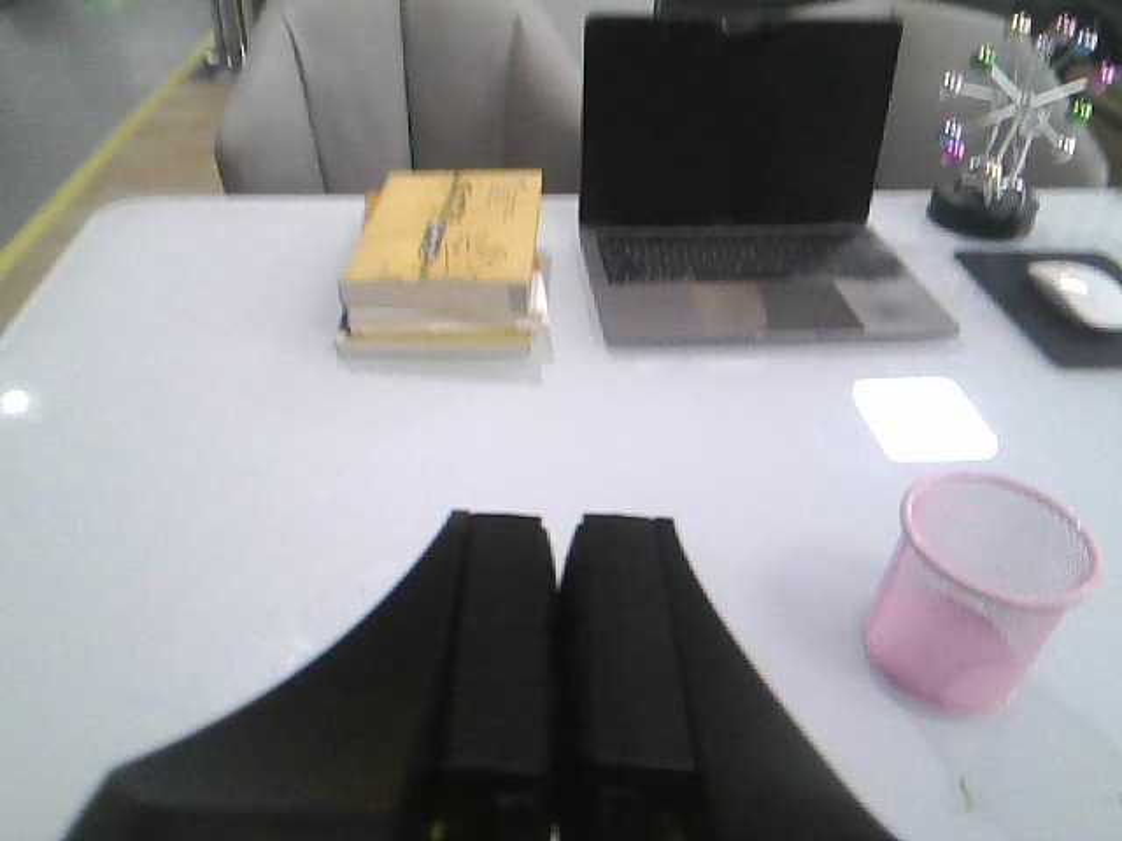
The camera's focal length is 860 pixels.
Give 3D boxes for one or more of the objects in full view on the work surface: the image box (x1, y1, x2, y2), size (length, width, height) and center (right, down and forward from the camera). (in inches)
- pink cup: [863, 471, 1101, 713], [3.3, 3.2, 3.9], [8.1, 3.6, 17.6] in

